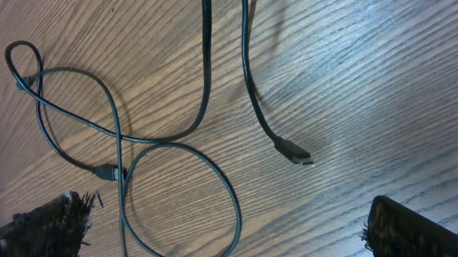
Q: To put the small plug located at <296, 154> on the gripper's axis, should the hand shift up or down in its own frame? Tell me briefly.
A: The gripper should go down.
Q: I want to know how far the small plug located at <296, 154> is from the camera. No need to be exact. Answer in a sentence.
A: The z-distance from the camera to the small plug located at <296, 154> is 22 cm.
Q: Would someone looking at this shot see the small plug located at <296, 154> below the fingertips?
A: No.
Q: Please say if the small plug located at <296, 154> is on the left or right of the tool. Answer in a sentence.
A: To bring the tool in line with the small plug located at <296, 154>, nudge it right.
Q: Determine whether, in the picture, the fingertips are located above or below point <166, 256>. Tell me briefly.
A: The fingertips appear above point <166, 256> in the picture.
